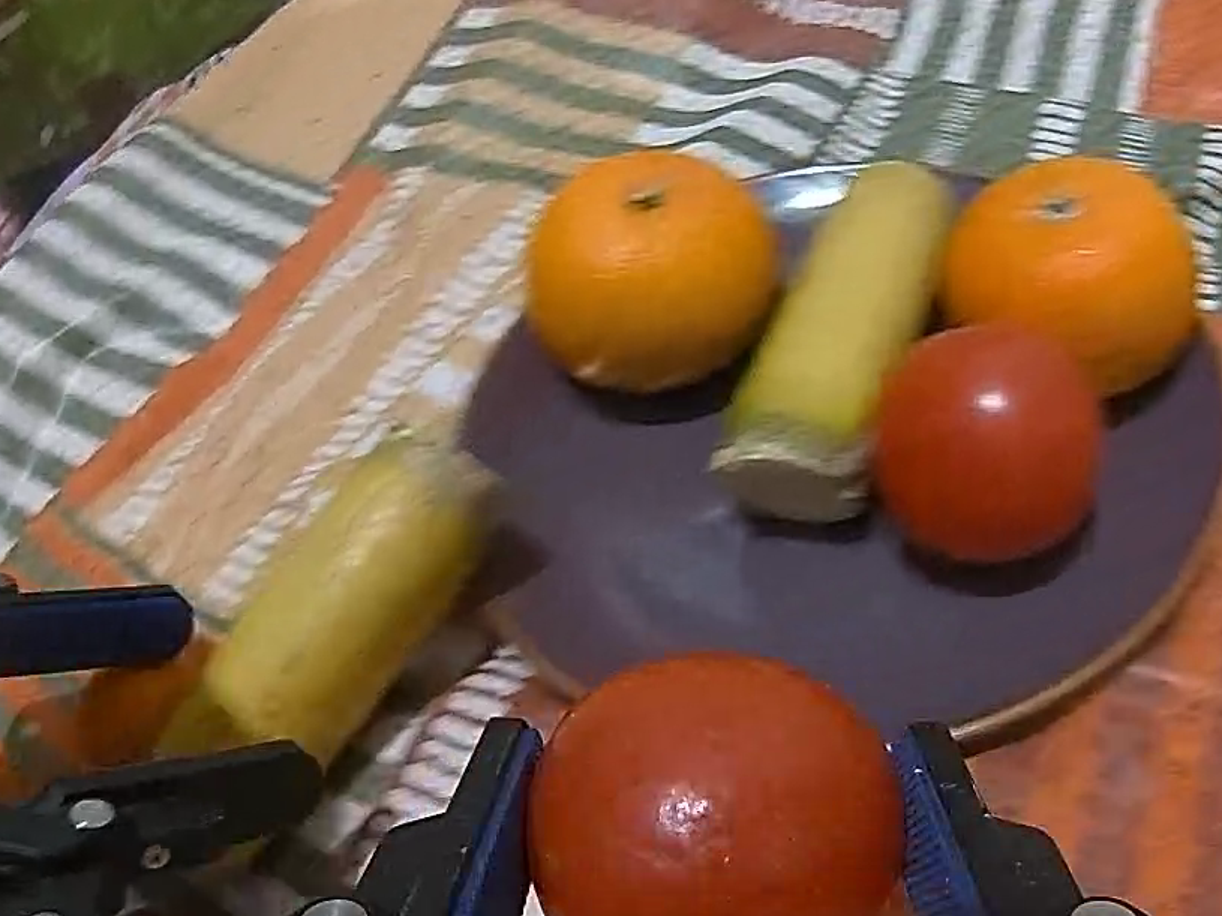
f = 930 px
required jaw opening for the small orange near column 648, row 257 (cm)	6.4
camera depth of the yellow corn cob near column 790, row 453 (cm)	19.1
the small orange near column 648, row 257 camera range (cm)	21.5
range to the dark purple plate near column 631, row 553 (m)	0.219
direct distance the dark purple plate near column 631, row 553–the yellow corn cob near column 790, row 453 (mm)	49
